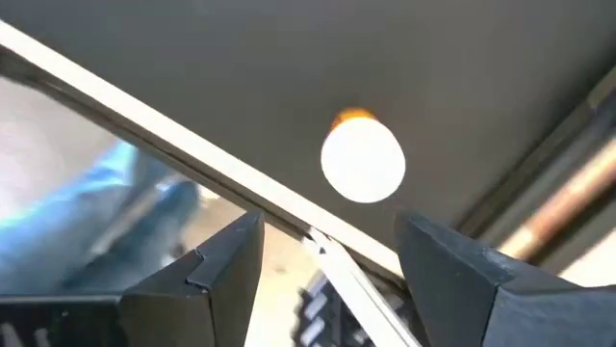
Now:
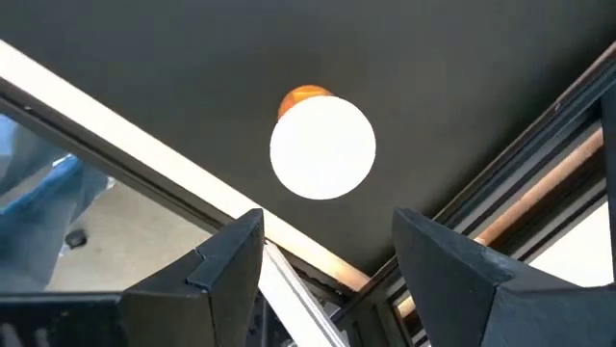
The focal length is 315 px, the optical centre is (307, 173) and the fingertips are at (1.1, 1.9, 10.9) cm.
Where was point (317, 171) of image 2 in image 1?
[360, 178]
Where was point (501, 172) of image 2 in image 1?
[539, 168]
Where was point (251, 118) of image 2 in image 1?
[310, 135]
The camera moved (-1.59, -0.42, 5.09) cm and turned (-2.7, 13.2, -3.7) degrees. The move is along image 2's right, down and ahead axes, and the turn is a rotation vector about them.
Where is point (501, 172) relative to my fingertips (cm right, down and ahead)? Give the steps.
In image 1: (539, 168)
Lens distortion: small
Without the rotation = (539, 168) rotated by (2.7, -13.2, 3.7) degrees = (442, 166)
Disparity in x = 442 - 501 = -59 px
Pixels from centre = 442 - 307 = 135 px
Depth = (focal length * move right - pixels from centre * move ahead) / disparity = (315 * (-1.59) - 135 * 5.09) / (-59) = (-500.85 - 687.15) / (-59) = -1188 / (-59) = 20.1 cm
Right of the camera ~ 12.5 cm
Down from the camera ~ -0.1 cm
From the fingertips = (right, down, depth) - fingertips = (12.5, -0.1, 20.1) - (1.1, 1.9, 10.9) = (11.4, -2.0, 9.2) cm
Between the fingers? no
